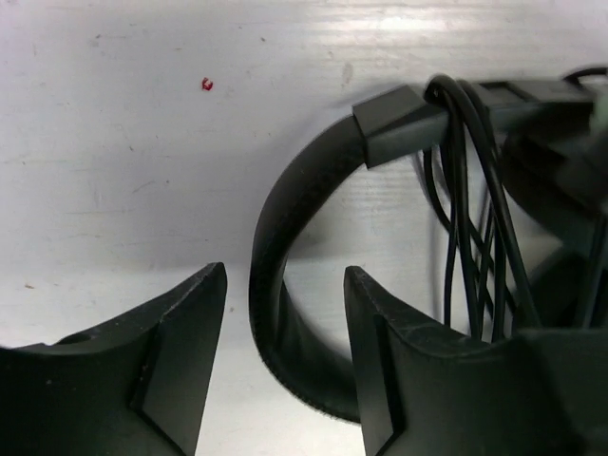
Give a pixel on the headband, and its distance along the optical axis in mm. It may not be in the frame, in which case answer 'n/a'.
<285, 209>, 120 mm
